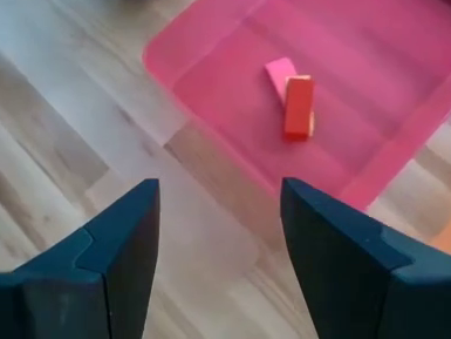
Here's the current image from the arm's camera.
How far apart are the fingertips and the pink bin near (193, 47)? Tell me briefly. That's about 0.243 m.
